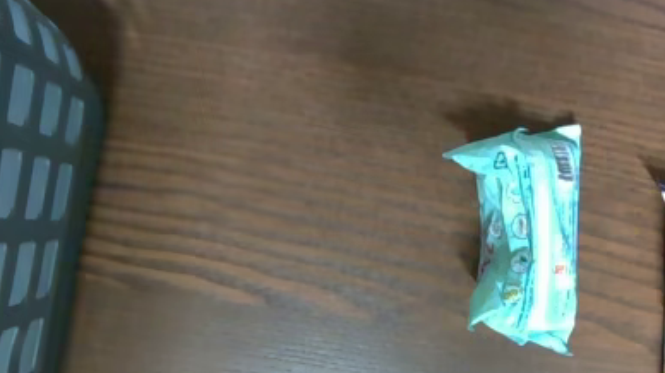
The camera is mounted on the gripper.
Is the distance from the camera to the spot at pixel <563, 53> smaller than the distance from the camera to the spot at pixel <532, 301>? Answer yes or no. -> no
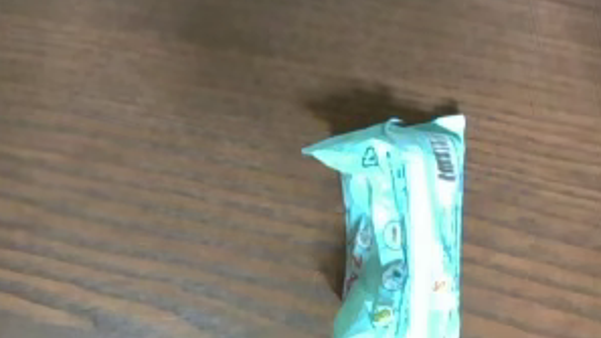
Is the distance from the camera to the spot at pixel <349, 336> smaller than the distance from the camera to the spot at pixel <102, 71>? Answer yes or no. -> yes
